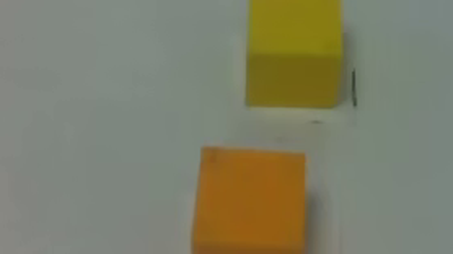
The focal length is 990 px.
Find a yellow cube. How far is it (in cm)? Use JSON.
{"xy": [295, 36], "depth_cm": 41.8}
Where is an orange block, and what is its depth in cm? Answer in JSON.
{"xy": [248, 230], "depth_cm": 35.9}
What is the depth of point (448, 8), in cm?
49.1
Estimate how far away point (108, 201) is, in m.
0.41
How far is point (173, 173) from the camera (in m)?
0.42
